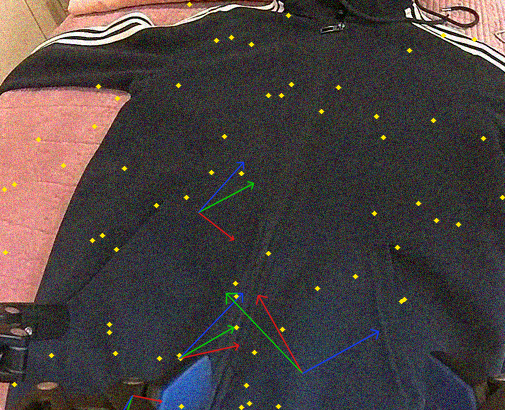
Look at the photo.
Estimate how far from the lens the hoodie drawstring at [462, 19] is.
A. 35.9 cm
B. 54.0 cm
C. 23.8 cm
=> B. 54.0 cm
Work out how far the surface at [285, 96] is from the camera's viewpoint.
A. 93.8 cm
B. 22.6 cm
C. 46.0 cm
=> C. 46.0 cm
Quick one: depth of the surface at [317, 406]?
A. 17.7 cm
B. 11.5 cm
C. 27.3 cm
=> C. 27.3 cm
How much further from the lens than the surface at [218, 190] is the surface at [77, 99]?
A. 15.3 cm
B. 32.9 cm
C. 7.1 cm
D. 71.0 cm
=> A. 15.3 cm
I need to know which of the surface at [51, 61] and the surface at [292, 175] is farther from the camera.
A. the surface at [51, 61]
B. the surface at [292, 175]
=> A. the surface at [51, 61]
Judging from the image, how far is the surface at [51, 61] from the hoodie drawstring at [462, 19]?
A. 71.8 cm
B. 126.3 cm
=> A. 71.8 cm
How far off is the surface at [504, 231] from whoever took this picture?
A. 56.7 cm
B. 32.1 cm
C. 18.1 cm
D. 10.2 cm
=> B. 32.1 cm
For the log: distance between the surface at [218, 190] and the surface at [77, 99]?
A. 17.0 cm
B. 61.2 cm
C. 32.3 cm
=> C. 32.3 cm
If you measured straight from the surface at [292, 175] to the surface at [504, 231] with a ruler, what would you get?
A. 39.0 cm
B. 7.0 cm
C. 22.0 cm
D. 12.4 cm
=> C. 22.0 cm
